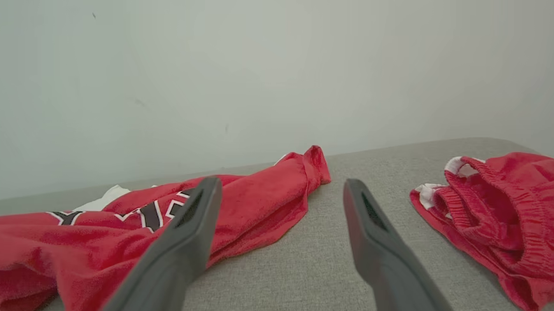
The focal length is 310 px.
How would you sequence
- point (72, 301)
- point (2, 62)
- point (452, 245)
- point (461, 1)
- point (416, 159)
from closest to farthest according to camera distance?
1. point (72, 301)
2. point (452, 245)
3. point (416, 159)
4. point (461, 1)
5. point (2, 62)

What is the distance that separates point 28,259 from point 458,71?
0.65 meters

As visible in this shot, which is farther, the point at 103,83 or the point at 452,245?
the point at 103,83

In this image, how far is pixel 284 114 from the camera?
60.0cm

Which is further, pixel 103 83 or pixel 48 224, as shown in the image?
pixel 103 83

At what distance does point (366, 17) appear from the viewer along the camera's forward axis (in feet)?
1.70

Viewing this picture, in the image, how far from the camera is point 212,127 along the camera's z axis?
615 mm

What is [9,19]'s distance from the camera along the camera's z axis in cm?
53.0

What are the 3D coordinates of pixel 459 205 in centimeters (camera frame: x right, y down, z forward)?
(14.6, 4.0, 24.7)

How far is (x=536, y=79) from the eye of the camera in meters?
0.56

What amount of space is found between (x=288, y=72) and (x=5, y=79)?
0.53m

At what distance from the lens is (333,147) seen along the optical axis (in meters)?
0.63

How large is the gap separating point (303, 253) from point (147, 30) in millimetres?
473

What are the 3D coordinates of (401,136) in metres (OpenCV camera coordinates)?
(0.248, -0.037, 0.615)

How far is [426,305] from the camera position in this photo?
0.213 ft

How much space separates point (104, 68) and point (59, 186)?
29.7cm

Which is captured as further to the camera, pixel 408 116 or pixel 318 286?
pixel 408 116

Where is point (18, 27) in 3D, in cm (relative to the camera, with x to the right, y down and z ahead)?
(-45.6, -22.7, 53.5)

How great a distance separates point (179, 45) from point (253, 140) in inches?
8.67

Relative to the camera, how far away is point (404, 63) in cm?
55.1

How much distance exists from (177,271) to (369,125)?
0.57 metres

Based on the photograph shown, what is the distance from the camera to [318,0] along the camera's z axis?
508 millimetres

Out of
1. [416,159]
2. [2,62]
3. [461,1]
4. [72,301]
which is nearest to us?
[72,301]
